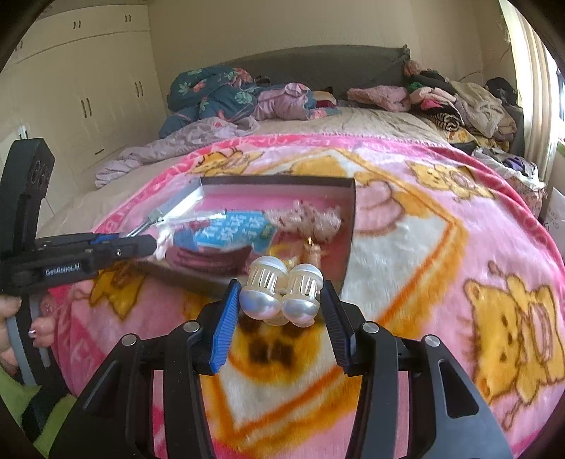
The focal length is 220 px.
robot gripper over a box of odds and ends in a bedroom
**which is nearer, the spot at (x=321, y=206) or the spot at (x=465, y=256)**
The spot at (x=465, y=256).

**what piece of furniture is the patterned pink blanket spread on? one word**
bed

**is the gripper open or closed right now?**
closed on something shiny

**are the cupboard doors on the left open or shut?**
they're shut

